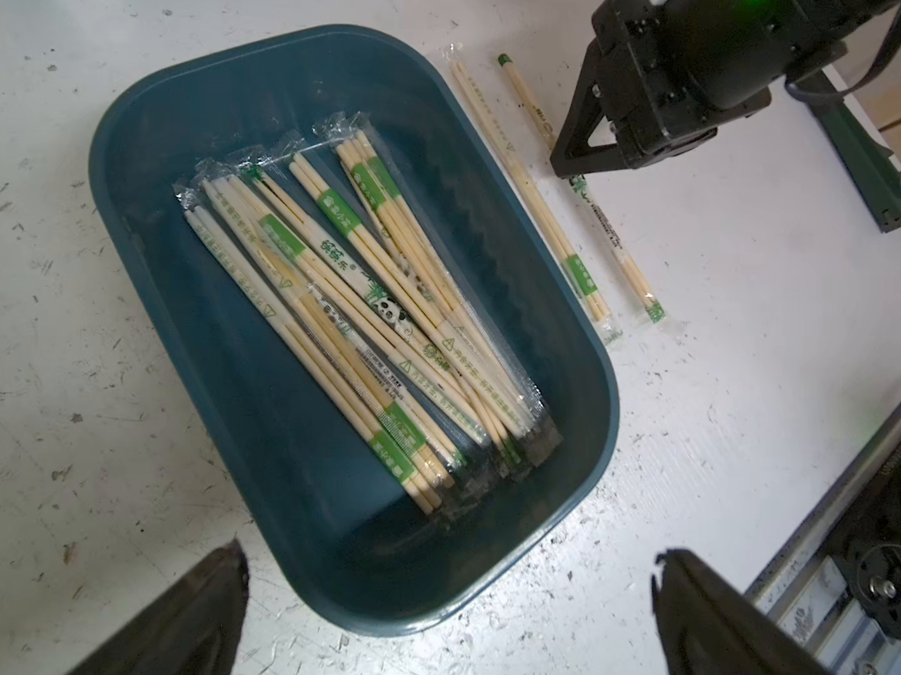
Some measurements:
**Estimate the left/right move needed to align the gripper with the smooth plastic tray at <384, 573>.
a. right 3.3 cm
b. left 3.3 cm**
b.

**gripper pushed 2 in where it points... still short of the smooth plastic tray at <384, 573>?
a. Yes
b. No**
a.

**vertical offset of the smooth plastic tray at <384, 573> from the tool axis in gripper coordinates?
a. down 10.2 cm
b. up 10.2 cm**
a.

